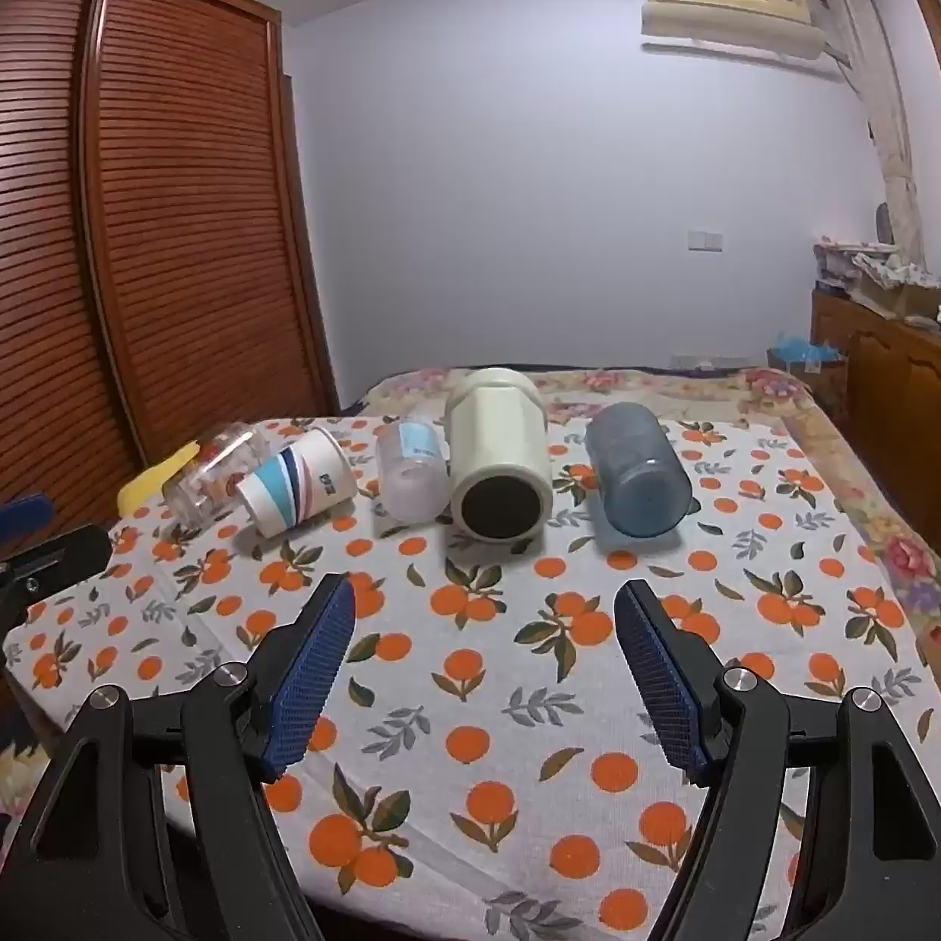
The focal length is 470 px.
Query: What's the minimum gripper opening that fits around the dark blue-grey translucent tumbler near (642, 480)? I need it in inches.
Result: Roughly 2.3 inches.
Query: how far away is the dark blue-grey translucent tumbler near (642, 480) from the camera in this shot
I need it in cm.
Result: Roughly 29.4 centimeters from the viewpoint.
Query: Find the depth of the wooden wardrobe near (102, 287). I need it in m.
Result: 0.629 meters from the camera.
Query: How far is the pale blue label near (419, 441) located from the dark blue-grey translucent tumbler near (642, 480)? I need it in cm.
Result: ~17.3 centimeters
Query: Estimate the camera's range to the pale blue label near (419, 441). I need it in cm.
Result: It's 36.6 centimeters away.
